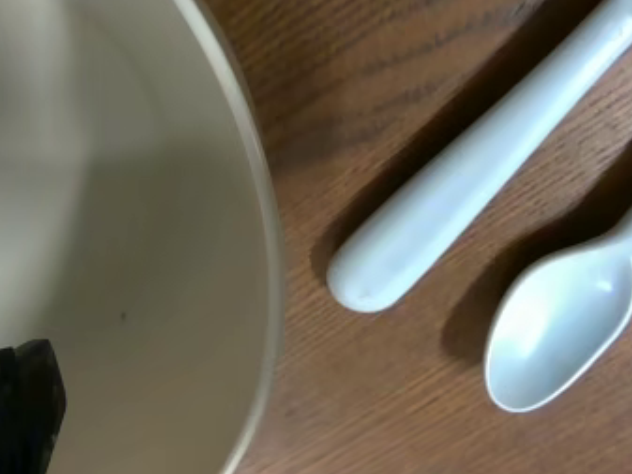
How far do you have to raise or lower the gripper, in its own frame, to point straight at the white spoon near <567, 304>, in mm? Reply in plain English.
Move the gripper 34 mm down.
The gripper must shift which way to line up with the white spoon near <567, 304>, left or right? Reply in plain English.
Hmm, right.
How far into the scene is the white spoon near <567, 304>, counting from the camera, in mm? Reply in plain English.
Estimated at 163 mm.
